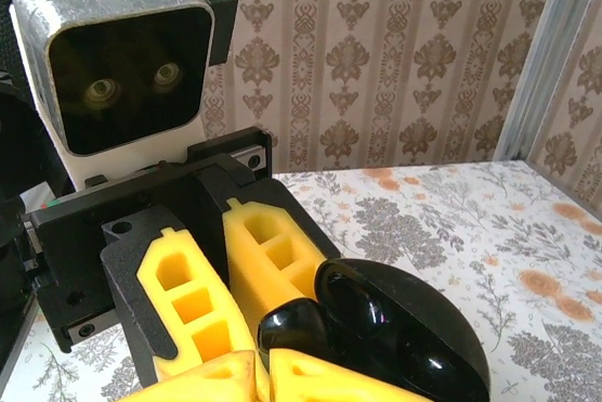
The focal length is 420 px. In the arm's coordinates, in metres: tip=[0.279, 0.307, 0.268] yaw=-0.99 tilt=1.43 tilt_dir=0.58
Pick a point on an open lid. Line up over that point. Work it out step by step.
Open lid: pixel (418, 344)
Going straight down, the gripper lands: below the image
Error right in the image ≈ 0.034 m
Error up in the image ≈ 0.001 m
Image right, in the arm's axes = (cos(yaw), sin(yaw)) = (cos(-0.99), sin(-0.99)) = (0.549, -0.836)
Image up, in the arm's axes = (-sin(yaw), cos(yaw)) = (0.836, 0.549)
Move = error right × image right + error up × image up = 0.034 × (0.549, -0.836) + 0.001 × (0.836, 0.549) = (0.020, -0.028) m
New position = tip + move = (0.279, 0.307) + (0.020, -0.028) = (0.299, 0.279) m
Distance to move = √(0.020² + (-0.028)²) = 0.034 m
Lined up before moving (within 0.02 m)? 0.034 ≥ 0.02, so no
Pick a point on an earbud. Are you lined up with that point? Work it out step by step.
Earbud: pixel (301, 327)
Going straight down, the gripper lands: below the image
Error right in the image ≈ 0.010 m
Error up in the image ≈ 0.011 m
Image right, in the arm's axes = (cos(yaw), sin(yaw)) = (cos(-0.99), sin(-0.99)) = (0.549, -0.836)
Image up, in the arm's axes = (-sin(yaw), cos(yaw)) = (0.836, 0.549)
Move = error right × image right + error up × image up = 0.010 × (0.549, -0.836) + 0.011 × (0.836, 0.549) = (0.015, -0.002) m
New position = tip + move = (0.279, 0.307) + (0.015, -0.002) = (0.294, 0.305) m
Distance to move = √(0.015² + (-0.002)²) = 0.015 m
Lined up (within 0.02 m)? 0.015 < 0.02, so yes
